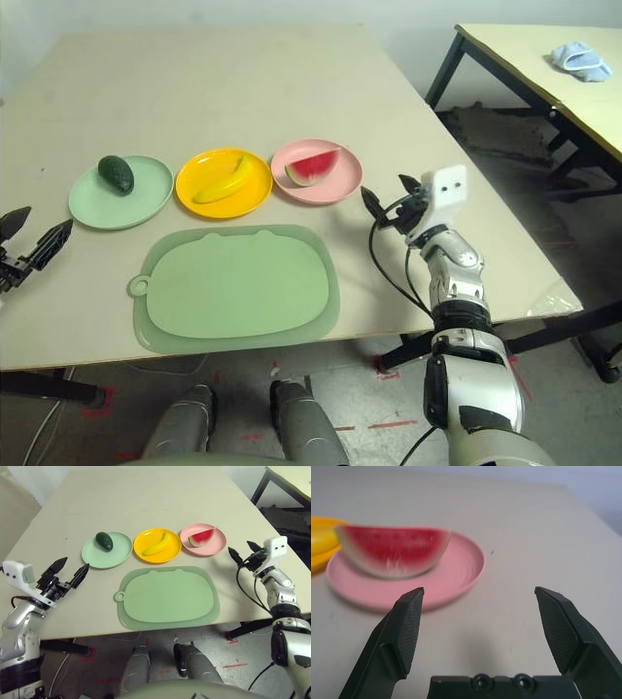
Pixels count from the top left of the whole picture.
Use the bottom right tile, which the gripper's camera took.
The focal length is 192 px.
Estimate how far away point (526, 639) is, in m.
0.203
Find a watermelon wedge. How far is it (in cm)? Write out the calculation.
Location: (391, 549)
Edges: (391, 579), (392, 527)
Span in pixels = √((392 - 391)² + (579 - 527)²) = 52 px
Real span ≈ 6.5 cm
Depth = focal length · real span / span in pixels = 192 · 6.5 / 52 = 24.0 cm
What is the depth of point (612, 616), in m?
0.227
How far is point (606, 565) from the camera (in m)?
0.317
